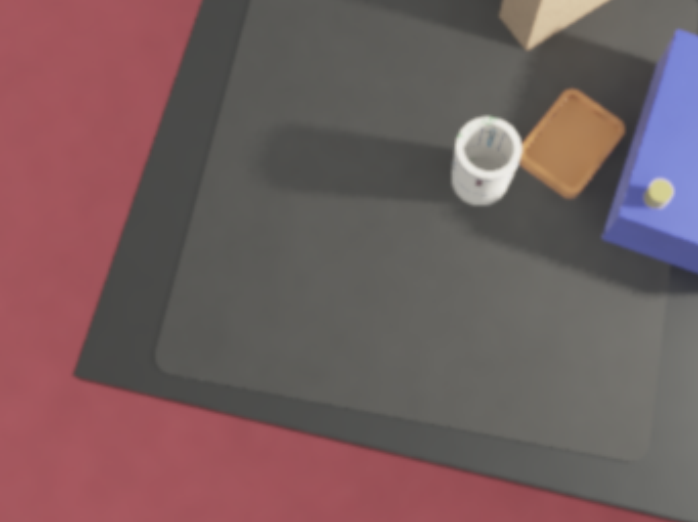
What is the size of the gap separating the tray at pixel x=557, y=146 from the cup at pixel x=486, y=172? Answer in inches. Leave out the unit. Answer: 0.6
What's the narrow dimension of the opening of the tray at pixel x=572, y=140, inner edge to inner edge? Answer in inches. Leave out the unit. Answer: 2.2
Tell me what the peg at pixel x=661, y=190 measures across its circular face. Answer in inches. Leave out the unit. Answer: 0.8
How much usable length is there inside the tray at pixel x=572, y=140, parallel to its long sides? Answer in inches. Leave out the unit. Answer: 3.0
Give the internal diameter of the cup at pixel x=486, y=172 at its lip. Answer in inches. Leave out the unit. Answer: 1.7
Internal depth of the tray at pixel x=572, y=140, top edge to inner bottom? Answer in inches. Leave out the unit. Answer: 0.3
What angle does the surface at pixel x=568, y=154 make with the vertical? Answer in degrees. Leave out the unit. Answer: 90
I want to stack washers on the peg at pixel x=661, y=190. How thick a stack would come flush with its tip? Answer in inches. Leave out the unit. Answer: 0.7
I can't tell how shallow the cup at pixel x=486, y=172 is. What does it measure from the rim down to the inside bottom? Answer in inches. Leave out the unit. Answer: 2.9
